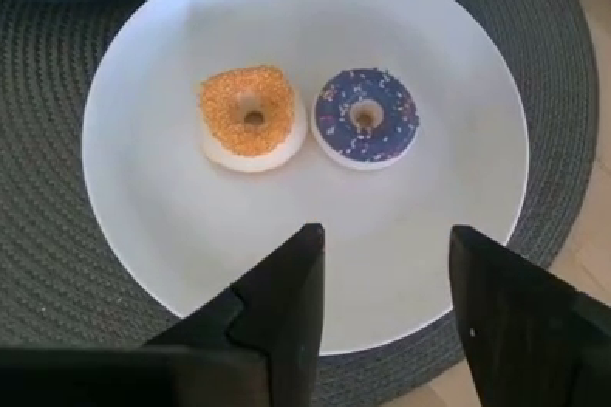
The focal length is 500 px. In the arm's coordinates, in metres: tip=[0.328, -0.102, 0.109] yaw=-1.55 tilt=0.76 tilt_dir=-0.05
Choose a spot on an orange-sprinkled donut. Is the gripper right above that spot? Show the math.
Orange-sprinkled donut: at (249, 115)
Where the gripper would land: (354, 315)
Offset right in the image ~ -0.046 m
Offset up in the image ~ 0.082 m
Image right, in the arm's axes = (cos(yaw), sin(yaw)) = (cos(-1.55), sin(-1.55)) = (0.021, -1.000)
Image up, in the arm's axes = (-sin(yaw), cos(yaw)) = (1.000, 0.021)
Move = offset right * image right + offset up * image up = -0.046 * (0.021, -1.000) + 0.082 * (1.000, 0.021) = (0.081, 0.048) m
New position = tip + move = (0.328, -0.102) + (0.081, 0.048) = (0.409, -0.054) m
Distance to move = sqrt(0.081**2 + 0.048**2) = 0.094 m
Lined up (within 0.02 m)? 0.094 >= 0.02, so no
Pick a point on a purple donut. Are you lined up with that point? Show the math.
Purple donut: at (368, 115)
Where the gripper would land: (354, 315)
Offset right in the image ~ 0.007 m
Offset up in the image ~ 0.089 m
Image right, in the arm's axes = (cos(yaw), sin(yaw)) = (cos(-1.55), sin(-1.55)) = (0.021, -1.000)
Image up, in the arm's axes = (-sin(yaw), cos(yaw)) = (1.000, 0.021)
Move = offset right * image right + offset up * image up = 0.007 * (0.021, -1.000) + 0.089 * (1.000, 0.021) = (0.089, -0.005) m
New position = tip + move = (0.328, -0.102) + (0.089, -0.005) = (0.417, -0.107) m
Distance to move = sqrt(0.089**2 + (-0.005)**2) = 0.089 m
Lined up (within 0.02 m)? 0.089 >= 0.02, so no
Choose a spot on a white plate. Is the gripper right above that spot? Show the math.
White plate: at (161, 206)
Where the gripper would land: (354, 315)
Offset right in the image ~ -0.084 m
Offset up in the image ~ 0.047 m
Image right, in the arm's axes = (cos(yaw), sin(yaw)) = (cos(-1.55), sin(-1.55)) = (0.021, -1.000)
Image up, in the arm's axes = (-sin(yaw), cos(yaw)) = (1.000, 0.021)
Move = offset right * image right + offset up * image up = -0.084 * (0.021, -1.000) + 0.047 * (1.000, 0.021) = (0.045, 0.085) m
New position = tip + move = (0.328, -0.102) + (0.045, 0.085) = (0.373, -0.017) m
Distance to move = sqrt(0.045**2 + 0.085**2) = 0.096 m
Lined up (within 0.02 m)? 0.096 >= 0.02, so no
